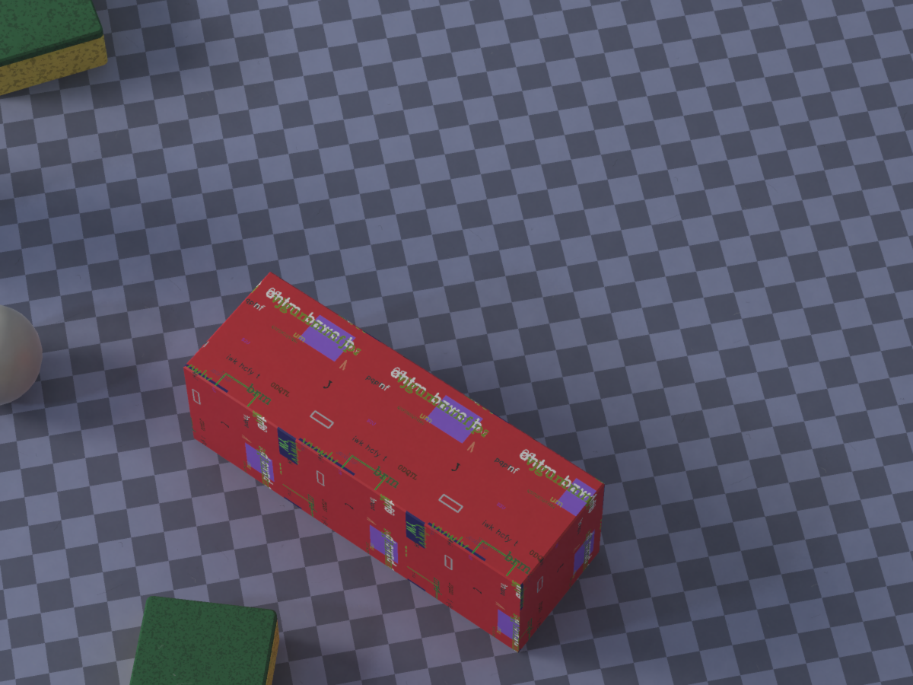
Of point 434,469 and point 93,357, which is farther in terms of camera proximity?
point 93,357

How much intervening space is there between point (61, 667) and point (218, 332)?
170mm

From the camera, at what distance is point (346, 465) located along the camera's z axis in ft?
4.541

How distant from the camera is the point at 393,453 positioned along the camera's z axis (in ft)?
4.551

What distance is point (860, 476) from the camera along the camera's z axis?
4.784 ft

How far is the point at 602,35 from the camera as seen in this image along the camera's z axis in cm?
159.3

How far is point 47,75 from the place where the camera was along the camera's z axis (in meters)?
1.571

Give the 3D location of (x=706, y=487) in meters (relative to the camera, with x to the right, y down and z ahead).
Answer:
(0.118, 0.069, 1.455)

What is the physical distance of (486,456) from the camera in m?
1.386

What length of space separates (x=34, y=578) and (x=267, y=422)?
136 mm

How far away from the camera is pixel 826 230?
1530mm

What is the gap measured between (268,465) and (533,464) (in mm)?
132

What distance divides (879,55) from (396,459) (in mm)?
375

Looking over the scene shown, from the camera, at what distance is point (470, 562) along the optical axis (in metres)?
1.367

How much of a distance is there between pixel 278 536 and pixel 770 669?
23.7cm

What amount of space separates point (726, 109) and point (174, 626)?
40.5cm

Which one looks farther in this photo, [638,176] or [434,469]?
[638,176]

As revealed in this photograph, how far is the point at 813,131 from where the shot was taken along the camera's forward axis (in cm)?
156.2

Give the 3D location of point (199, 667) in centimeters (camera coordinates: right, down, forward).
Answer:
(-11.5, 14.5, 137.6)

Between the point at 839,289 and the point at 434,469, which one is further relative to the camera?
the point at 839,289

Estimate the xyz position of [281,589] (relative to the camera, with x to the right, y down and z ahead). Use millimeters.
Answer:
(-81, 115, 1427)
